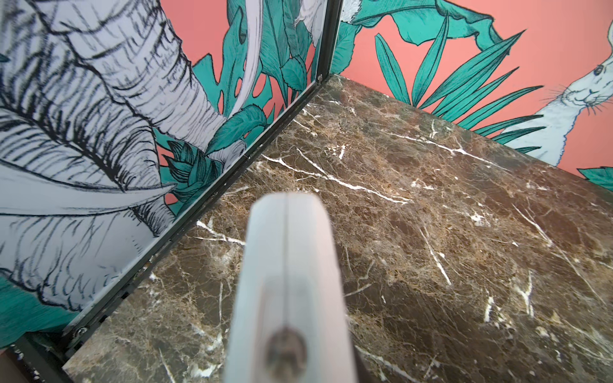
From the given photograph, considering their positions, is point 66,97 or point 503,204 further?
point 503,204

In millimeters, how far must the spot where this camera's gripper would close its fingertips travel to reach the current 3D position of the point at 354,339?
228

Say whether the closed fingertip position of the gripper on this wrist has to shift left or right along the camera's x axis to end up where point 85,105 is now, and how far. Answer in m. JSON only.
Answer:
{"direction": "left", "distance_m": 0.194}

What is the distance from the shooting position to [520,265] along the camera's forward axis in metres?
0.345

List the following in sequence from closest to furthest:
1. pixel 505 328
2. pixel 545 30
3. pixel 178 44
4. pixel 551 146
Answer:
pixel 178 44, pixel 505 328, pixel 545 30, pixel 551 146

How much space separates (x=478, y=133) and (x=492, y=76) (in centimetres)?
11.7

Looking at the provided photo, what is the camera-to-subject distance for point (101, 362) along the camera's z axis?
233 millimetres

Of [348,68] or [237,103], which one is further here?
[348,68]

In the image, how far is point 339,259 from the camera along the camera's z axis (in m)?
0.322

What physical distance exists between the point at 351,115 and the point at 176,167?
382 millimetres

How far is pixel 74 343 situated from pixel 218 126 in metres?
0.324

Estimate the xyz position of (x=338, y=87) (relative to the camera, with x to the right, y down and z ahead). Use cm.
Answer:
(10.1, -24.0, 56.8)

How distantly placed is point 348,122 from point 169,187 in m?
0.379

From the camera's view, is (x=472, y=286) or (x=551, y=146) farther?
(x=551, y=146)

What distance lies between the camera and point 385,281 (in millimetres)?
311

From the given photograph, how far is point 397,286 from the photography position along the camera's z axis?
30.9 cm

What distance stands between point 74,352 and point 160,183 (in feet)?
0.639

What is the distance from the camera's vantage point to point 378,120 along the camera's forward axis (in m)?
0.509

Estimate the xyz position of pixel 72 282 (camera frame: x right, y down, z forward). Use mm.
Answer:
(-277, 112, 262)

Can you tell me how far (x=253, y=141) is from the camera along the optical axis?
1.616 ft

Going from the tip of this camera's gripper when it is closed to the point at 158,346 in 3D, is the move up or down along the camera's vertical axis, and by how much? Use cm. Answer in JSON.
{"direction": "down", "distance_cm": 12.3}

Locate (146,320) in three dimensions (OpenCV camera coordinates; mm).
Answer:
(-184, 152, 258)

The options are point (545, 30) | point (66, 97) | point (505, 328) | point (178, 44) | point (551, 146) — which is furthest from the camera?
point (551, 146)

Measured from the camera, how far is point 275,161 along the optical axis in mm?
410

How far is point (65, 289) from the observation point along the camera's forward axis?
258 mm

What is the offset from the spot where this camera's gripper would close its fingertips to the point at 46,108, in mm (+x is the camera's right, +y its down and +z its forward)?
(-204, -108, 79)

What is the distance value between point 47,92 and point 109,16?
3.00 inches
